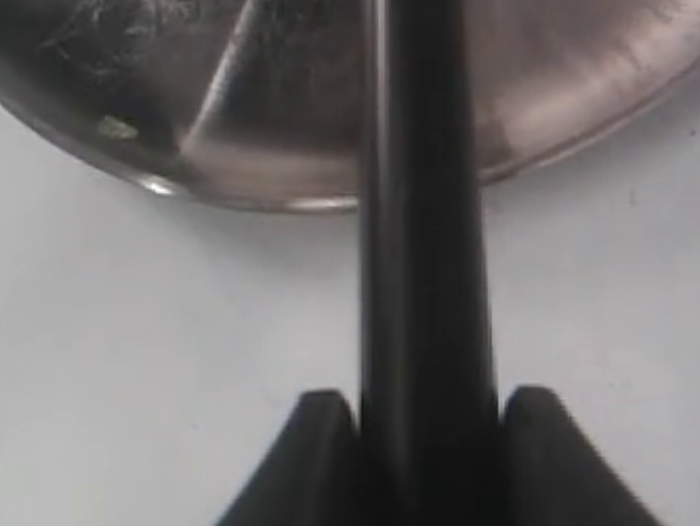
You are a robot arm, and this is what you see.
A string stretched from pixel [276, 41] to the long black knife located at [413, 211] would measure 14 cm.
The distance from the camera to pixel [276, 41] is 25 cm.
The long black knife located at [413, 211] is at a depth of 12 cm.
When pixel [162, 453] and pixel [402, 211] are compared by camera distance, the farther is pixel [162, 453].
